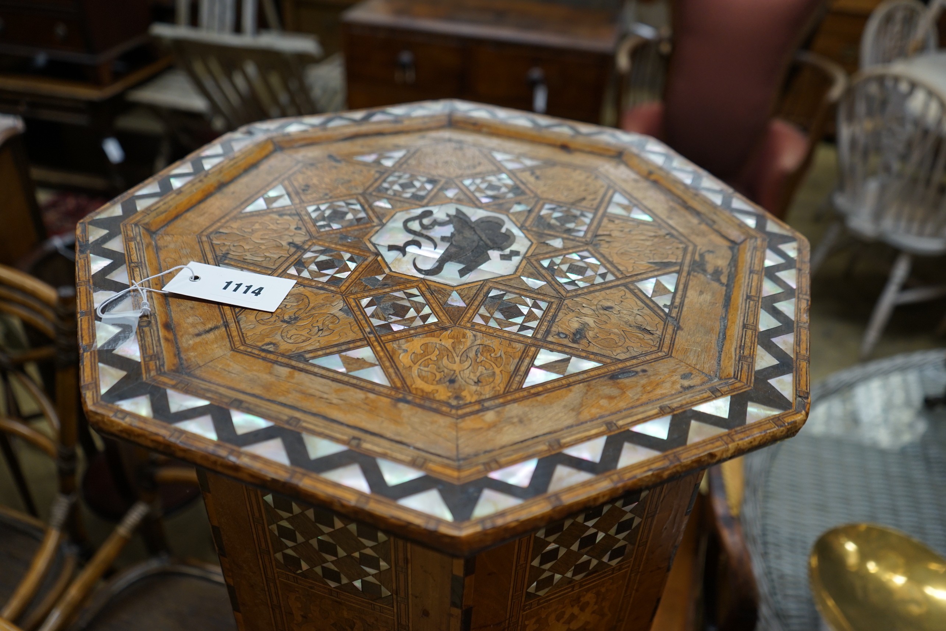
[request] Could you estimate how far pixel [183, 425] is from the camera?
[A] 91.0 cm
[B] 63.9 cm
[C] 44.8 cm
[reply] [C]
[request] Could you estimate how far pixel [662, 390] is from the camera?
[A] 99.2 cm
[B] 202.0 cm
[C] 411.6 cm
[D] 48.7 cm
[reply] [D]
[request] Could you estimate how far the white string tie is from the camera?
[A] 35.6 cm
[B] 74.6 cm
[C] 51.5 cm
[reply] [C]
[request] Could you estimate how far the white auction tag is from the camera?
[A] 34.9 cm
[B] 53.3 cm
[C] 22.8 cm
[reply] [B]
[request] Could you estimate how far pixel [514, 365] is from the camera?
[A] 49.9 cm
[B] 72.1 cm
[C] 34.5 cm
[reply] [A]
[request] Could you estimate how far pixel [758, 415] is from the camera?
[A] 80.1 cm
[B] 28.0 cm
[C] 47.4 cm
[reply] [C]
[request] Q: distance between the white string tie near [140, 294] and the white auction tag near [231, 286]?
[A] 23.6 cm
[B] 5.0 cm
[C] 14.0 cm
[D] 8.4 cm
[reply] [B]
